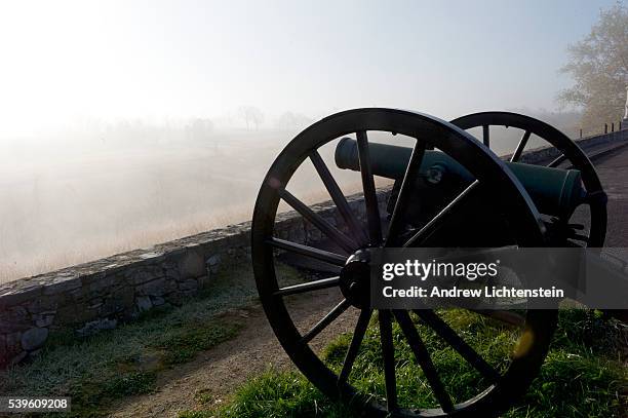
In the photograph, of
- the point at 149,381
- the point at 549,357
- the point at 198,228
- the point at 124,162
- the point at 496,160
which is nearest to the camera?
the point at 496,160

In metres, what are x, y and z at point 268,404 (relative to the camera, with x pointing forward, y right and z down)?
(2.64, -0.26, 1.12)

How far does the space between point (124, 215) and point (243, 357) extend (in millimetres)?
25502

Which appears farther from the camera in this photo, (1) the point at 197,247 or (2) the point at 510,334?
(1) the point at 197,247

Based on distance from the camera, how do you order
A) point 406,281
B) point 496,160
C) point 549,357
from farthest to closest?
1. point 549,357
2. point 406,281
3. point 496,160

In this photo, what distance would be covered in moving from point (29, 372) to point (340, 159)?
2950mm

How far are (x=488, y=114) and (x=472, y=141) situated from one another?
183 centimetres

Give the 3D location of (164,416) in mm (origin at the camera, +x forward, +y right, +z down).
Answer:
(2951, -955, 1326)

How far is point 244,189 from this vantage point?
3841 cm

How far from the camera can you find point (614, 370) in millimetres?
2613

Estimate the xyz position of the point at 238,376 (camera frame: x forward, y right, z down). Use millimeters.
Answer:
(3387, -554, 1228)

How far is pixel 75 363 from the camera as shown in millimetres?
3705

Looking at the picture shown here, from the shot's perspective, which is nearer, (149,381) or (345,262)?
(345,262)

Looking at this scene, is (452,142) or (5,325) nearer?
(452,142)

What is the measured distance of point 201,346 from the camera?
3971mm

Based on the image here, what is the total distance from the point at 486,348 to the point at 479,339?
17 cm

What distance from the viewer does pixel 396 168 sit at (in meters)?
2.76

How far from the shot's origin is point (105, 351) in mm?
3887

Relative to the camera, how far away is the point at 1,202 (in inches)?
1072

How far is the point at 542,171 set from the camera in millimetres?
2535

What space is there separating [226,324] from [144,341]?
29.2 inches

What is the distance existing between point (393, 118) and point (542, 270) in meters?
1.00

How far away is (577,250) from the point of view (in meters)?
2.58
